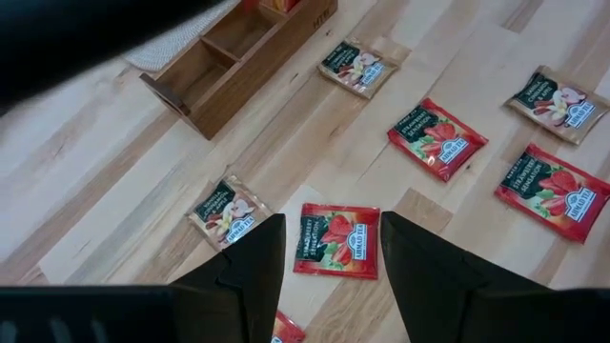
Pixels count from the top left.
vertical distance from gripper axis to the wooden tray at x=213, y=95 (gripper frame)? Answer in a sentence.
That's 2.3 centimeters up, gripper frame.
How far are the pincers' tips from the red tea sachet at x=545, y=187? Tell me briefly.
Roughly 26.6 centimeters.
Estimate depth: the wooden tray at x=213, y=95. Tell me briefly.
Roughly 31.9 centimeters.
How far do I shift left or right to line up with the wooden tray at x=213, y=95? Answer in a sentence.
It's 10.8 centimeters to the left.
